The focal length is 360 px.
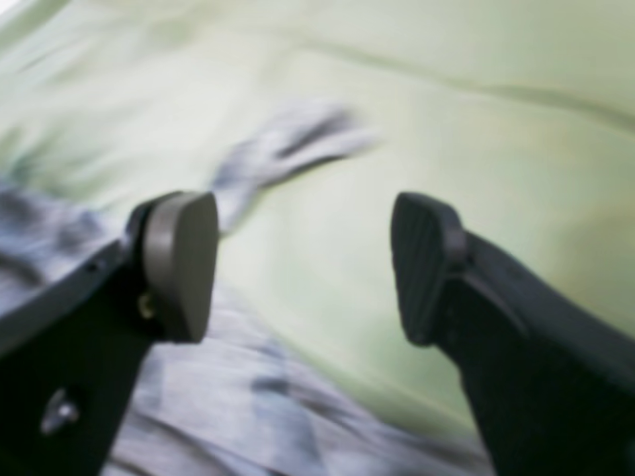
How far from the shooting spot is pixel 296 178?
0.251m

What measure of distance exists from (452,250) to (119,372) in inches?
2.96

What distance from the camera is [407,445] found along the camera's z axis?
0.571 feet

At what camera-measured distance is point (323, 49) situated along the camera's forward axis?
301 millimetres

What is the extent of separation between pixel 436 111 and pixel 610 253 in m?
0.133

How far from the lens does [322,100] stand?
0.909 ft

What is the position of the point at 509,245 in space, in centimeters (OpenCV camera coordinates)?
(10.7, 0.4, 20.7)

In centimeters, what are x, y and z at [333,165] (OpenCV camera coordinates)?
(1.0, -5.0, 25.0)

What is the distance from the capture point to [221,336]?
211 millimetres

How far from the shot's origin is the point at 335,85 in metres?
0.282

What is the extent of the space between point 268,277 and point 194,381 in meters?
0.072

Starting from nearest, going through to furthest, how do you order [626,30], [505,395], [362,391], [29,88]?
[505,395] < [362,391] < [626,30] < [29,88]

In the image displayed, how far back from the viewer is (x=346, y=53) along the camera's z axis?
11.57 inches

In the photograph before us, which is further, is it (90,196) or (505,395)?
(90,196)

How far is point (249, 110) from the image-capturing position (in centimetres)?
28.7

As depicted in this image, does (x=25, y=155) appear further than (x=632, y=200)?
Yes

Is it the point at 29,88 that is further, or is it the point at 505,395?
the point at 29,88

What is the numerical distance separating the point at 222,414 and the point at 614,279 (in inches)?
8.49

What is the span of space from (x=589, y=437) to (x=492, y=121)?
23.0 centimetres

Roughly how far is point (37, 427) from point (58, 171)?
30.8 centimetres

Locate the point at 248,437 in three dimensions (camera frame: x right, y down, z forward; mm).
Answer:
(-36, 104, 186)

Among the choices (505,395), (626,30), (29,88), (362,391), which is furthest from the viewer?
(29,88)

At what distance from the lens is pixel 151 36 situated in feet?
1.159
